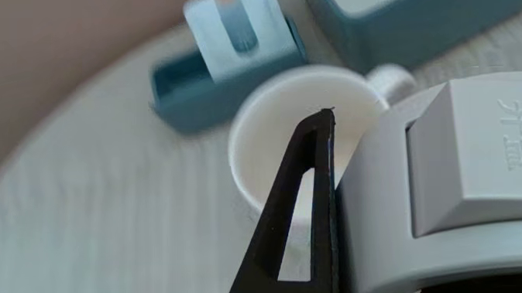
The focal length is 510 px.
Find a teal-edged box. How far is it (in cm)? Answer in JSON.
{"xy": [197, 102], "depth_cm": 38.4}
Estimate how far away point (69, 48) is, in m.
0.471
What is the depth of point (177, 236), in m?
0.383
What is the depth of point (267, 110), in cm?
31.5
